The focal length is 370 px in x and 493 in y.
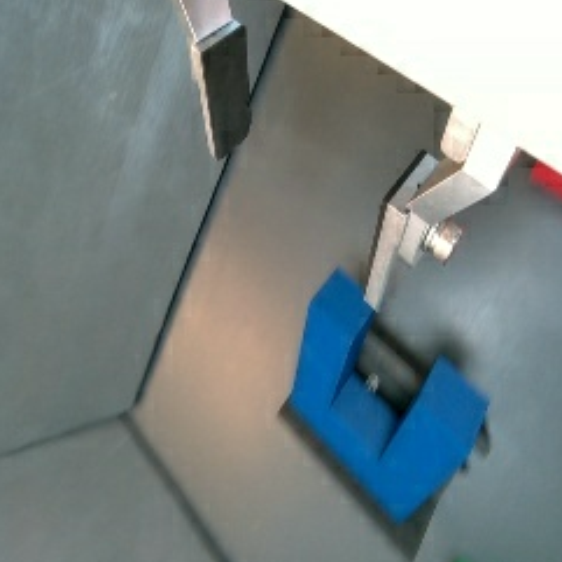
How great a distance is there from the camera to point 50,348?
1.175ft

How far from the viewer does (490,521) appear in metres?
0.255

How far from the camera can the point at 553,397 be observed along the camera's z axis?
238mm

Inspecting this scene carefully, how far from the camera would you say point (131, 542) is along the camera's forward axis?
1.152ft

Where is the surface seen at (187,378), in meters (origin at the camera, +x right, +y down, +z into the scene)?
(-0.095, 0.075, 0.372)

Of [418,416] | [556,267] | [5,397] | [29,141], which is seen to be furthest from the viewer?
[5,397]

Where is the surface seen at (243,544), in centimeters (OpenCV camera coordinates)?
(-3.5, 18.8, 34.4)

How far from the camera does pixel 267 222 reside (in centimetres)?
32.9

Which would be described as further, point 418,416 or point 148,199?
point 148,199

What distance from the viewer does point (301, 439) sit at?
28.0cm

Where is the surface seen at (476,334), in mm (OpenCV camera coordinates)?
(139, 29, 258)

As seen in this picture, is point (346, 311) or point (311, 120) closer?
point (346, 311)

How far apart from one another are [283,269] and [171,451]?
0.194 meters

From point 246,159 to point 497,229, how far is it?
21.1 cm

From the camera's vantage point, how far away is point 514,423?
24.8 centimetres

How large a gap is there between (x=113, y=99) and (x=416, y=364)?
29.0 cm

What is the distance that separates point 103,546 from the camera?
34.8cm

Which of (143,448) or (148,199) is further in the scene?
(143,448)

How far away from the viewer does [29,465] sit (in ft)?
1.243

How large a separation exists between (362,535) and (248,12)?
0.340 meters

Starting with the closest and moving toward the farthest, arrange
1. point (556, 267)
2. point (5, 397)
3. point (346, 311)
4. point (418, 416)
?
point (418, 416) → point (346, 311) → point (556, 267) → point (5, 397)

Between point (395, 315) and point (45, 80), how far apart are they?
1.034 ft

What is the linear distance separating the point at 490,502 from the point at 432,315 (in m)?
0.105
